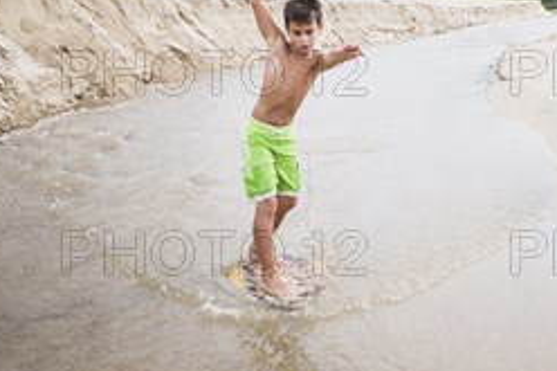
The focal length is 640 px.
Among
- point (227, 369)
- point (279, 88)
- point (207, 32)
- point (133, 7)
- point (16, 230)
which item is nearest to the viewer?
point (227, 369)

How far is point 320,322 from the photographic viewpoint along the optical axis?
9.51 ft

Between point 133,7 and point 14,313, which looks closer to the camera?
point 14,313

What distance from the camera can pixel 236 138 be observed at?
19.8 ft

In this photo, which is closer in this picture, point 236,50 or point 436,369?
point 436,369

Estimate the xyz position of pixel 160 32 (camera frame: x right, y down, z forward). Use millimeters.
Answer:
(-1861, -2438, 9928)

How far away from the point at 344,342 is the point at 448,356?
1.38 feet

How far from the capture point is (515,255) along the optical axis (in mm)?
3602

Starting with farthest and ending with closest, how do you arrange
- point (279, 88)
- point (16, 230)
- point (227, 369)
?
point (16, 230) → point (279, 88) → point (227, 369)

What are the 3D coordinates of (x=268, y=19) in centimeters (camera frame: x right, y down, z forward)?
(-5, -80, 297)

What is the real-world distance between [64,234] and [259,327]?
151 centimetres

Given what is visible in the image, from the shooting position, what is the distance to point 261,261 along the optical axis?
10.5ft

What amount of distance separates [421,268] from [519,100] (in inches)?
215

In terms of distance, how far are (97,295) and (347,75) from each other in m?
8.52

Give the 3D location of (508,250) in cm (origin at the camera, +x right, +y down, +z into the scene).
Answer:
(131, 36, 366)

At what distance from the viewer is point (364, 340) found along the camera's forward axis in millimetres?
2754

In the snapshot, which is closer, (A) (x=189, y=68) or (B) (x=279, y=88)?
(B) (x=279, y=88)

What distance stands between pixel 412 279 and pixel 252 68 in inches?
342

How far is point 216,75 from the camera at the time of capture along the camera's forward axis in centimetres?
1051

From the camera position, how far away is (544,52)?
1279cm

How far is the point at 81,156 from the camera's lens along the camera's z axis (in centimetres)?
531

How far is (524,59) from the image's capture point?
1205 cm

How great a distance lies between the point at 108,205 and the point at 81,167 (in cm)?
92
